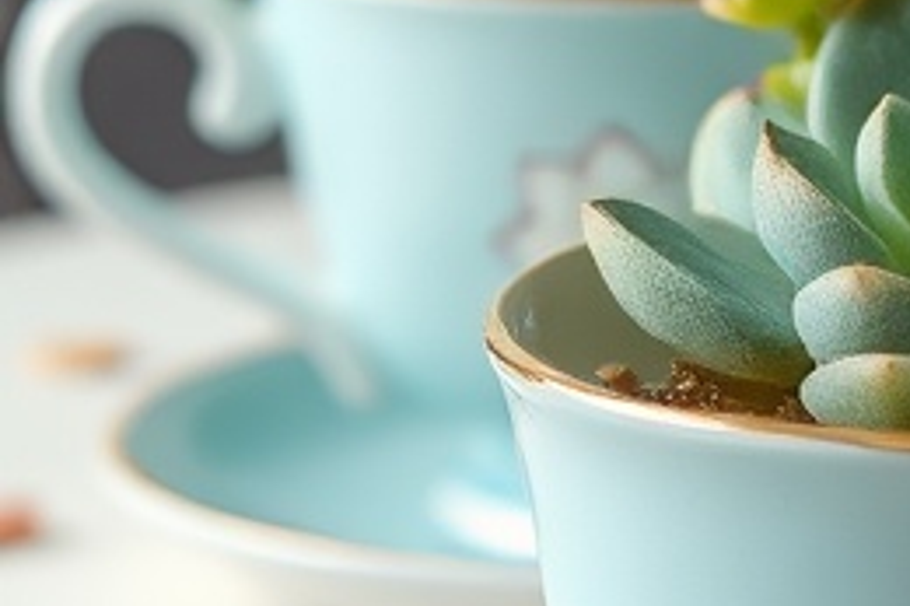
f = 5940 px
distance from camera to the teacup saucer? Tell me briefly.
686 mm from the camera.
